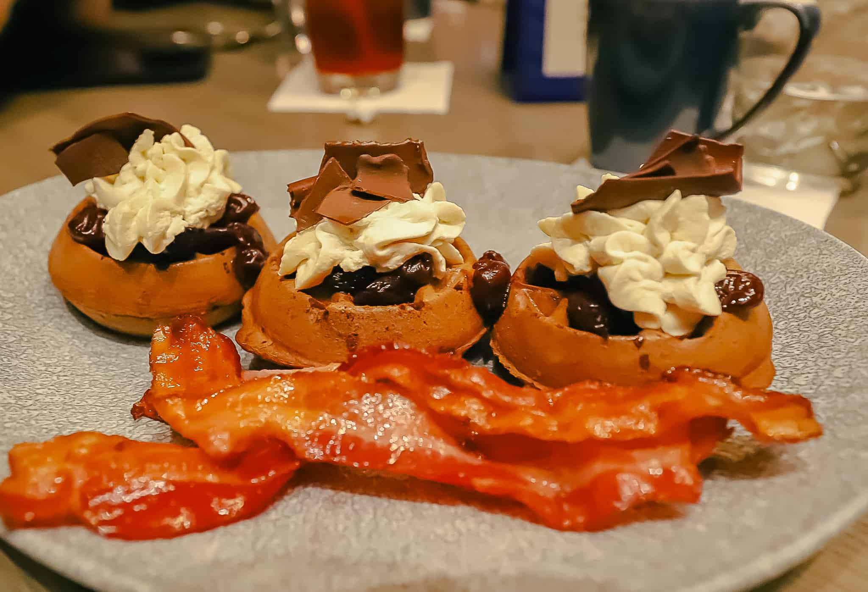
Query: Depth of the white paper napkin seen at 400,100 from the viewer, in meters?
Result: approximately 0.619 m
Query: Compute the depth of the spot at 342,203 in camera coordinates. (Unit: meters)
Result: approximately 0.287 m
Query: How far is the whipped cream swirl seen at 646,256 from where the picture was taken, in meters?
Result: approximately 0.263 m
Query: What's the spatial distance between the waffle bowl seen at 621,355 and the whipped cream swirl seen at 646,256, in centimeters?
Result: approximately 3.0 cm
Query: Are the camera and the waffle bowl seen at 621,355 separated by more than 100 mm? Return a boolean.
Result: true
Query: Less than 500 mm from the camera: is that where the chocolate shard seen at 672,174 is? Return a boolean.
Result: true
